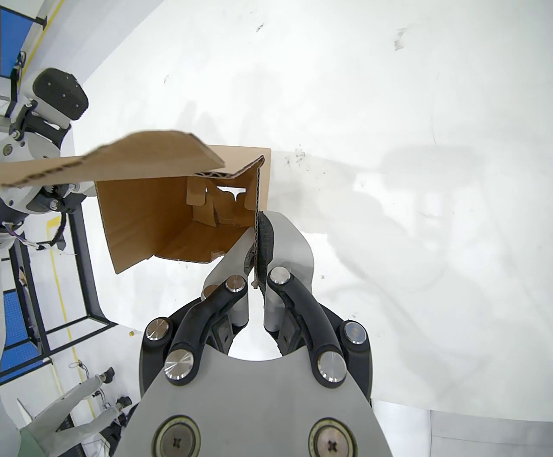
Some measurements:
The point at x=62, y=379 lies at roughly 256.2 centimetres from the camera.
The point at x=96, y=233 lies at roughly 48.7 centimetres from the camera.
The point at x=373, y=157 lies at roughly 20.0 centimetres from the camera.
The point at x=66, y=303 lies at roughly 218.6 centimetres from the camera.
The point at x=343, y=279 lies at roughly 22.6 centimetres from the camera.
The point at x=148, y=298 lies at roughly 41.0 centimetres from the camera.
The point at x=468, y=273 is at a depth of 17.1 centimetres.
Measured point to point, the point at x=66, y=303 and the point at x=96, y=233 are 261.2 centimetres apart.
